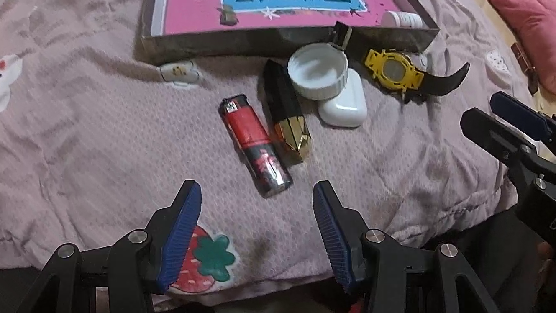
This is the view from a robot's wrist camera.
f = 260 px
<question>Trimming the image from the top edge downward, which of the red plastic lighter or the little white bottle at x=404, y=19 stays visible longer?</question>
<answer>the red plastic lighter</answer>
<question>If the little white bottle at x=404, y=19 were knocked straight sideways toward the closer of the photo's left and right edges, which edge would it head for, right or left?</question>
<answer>right</answer>
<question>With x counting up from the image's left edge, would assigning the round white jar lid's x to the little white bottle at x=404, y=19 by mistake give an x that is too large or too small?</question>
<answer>too small</answer>
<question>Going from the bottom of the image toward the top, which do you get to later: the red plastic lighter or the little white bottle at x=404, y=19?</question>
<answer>the little white bottle</answer>
